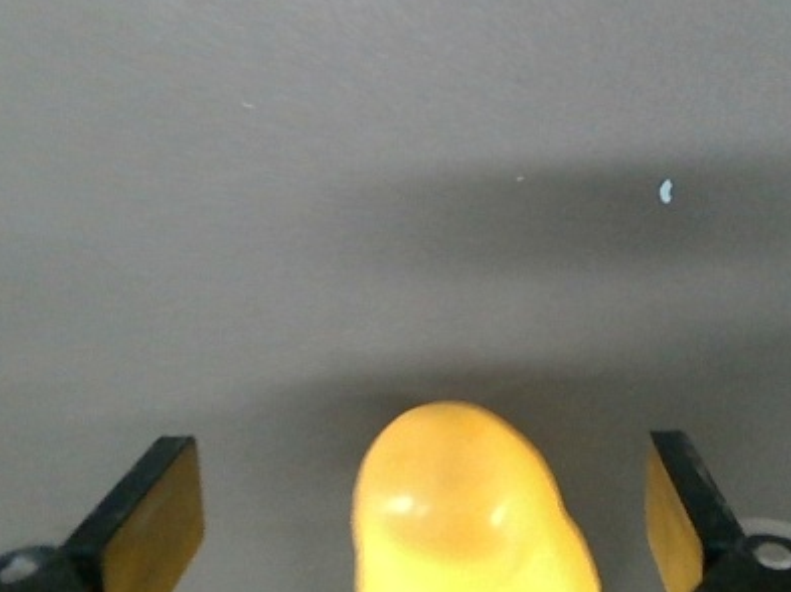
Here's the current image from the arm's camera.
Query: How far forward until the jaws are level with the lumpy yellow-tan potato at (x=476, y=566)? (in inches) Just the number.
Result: 1.6
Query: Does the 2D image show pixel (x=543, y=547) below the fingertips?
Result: yes
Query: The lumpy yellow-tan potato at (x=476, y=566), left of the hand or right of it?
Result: right
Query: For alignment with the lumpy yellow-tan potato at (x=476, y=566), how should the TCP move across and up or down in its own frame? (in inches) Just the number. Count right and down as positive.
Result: [0.4, 1.6]
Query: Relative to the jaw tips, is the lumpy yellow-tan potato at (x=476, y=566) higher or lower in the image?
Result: lower
